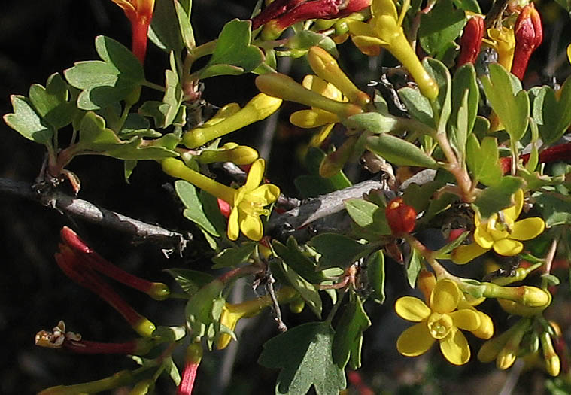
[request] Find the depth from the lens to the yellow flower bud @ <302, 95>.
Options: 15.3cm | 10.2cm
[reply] 15.3cm
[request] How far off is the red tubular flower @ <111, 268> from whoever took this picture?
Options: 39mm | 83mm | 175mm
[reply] 175mm
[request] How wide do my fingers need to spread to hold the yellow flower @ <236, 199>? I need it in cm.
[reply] 1.1cm
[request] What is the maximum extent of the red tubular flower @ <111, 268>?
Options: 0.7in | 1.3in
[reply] 0.7in
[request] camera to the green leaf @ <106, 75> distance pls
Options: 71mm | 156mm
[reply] 156mm
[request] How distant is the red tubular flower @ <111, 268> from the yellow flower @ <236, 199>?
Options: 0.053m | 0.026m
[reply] 0.026m
